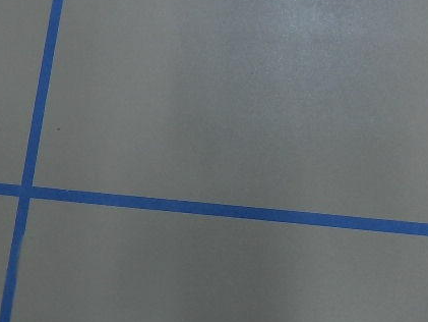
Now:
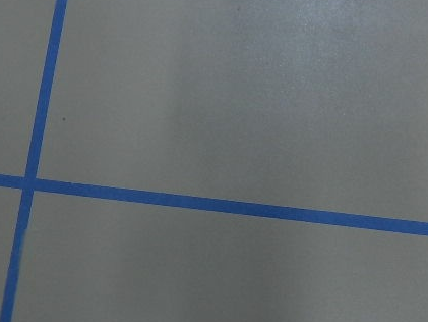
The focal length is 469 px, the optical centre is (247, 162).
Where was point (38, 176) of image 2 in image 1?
[34, 184]
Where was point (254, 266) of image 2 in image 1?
[242, 266]
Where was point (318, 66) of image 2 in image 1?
[300, 75]
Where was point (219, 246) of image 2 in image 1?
[208, 247]
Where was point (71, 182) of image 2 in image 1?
[66, 189]
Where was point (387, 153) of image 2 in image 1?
[367, 156]
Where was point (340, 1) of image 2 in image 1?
[319, 13]
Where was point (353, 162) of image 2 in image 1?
[334, 165]
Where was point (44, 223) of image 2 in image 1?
[40, 229]
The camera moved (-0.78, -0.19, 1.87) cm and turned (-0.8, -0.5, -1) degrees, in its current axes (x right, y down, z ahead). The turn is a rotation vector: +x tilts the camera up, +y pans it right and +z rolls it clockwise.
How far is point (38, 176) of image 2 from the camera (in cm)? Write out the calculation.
Same point in image 1: (34, 184)
Lens distortion: small
With the camera's turn undone = (34, 184) rotated by (0.8, 0.5, 1) degrees = (39, 174)
Parallax in y = 174 - 176 = -2 px, too small to triangulate
Depth: about 39.1 cm
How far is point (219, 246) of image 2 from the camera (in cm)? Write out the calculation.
Same point in image 1: (208, 247)
Lens distortion: small
With the camera's turn undone = (208, 247) rotated by (0.8, 0.5, 1) degrees = (211, 240)
Parallax in x = 211 - 219 = -8 px, too small to triangulate
Depth: about 37.5 cm
